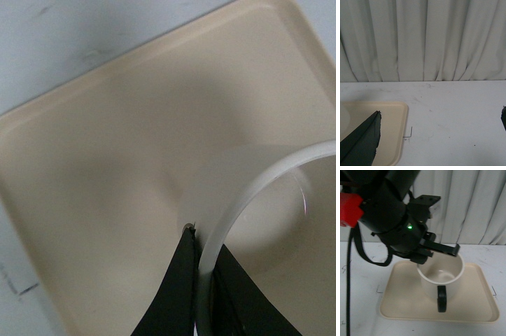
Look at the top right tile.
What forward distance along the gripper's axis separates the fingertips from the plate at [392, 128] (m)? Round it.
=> 0.21 m
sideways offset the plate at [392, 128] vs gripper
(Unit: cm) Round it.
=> Left 9 cm
